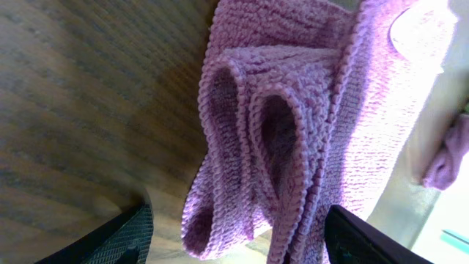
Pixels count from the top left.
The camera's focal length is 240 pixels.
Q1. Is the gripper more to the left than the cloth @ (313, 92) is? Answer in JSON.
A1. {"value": true}

